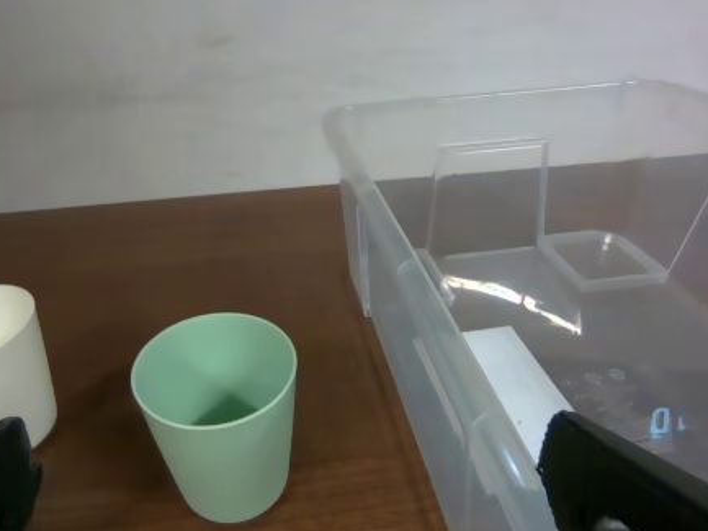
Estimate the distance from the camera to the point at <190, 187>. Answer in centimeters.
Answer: 60.1 cm
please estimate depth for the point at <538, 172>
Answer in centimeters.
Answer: 46.0 cm
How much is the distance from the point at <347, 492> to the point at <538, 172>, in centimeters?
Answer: 30.8 cm
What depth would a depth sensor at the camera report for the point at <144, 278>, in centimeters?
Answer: 45.8 cm
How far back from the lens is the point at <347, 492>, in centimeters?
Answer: 28.2 cm
